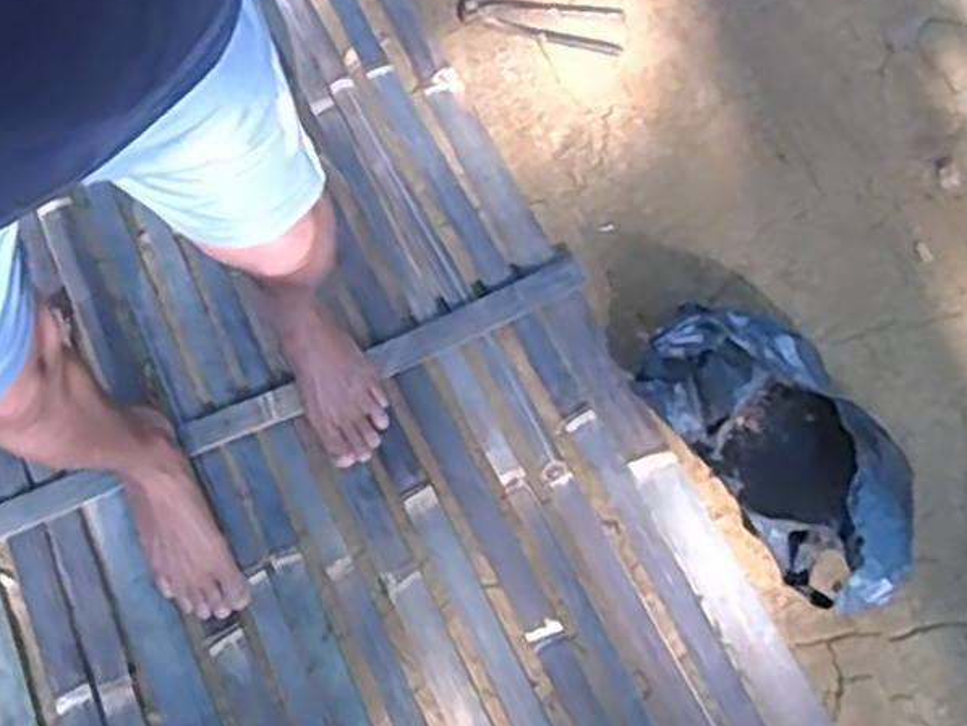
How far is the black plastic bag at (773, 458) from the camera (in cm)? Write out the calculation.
Edges: (681, 307), (899, 587)
Actual size ≈ 37.8 cm
Size in pixels = √((899 - 681)² + (587 - 307)²) = 355 px
Focal length ≈ 1080 px
Depth = focal length × actual size / size in pixels = 1080 × 37.8 / 355 = 115.0 cm
